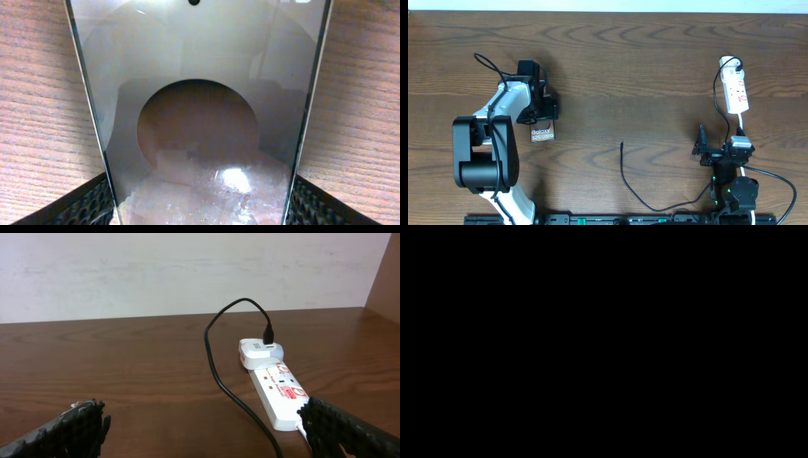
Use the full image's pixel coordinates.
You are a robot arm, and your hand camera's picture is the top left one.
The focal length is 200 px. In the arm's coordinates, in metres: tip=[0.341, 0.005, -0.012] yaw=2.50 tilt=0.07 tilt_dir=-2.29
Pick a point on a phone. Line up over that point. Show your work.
Phone: at (200, 74)
Where the gripper would land: (200, 184)
Gap right in the picture ≈ 0.001 m
Gap up in the picture ≈ 0.053 m
Picture right, in the arm's axes = (cos(yaw), sin(yaw)) = (cos(2.50), sin(2.50)) = (-0.801, 0.598)
Picture up, in the arm's axes = (-sin(yaw), cos(yaw)) = (-0.598, -0.801)
Move = gap right × picture right + gap up × picture up = 0.001 × (-0.801, 0.598) + 0.053 × (-0.598, -0.801) = (-0.032, -0.042) m
Target = tip + move = (0.341, 0.005) + (-0.032, -0.042) = (0.309, -0.037) m
Distance to move = √((-0.032)² + (-0.042)²) = 0.053 m
Lined up already (within 0.02 m)? 0.053 ≥ 0.02, so no
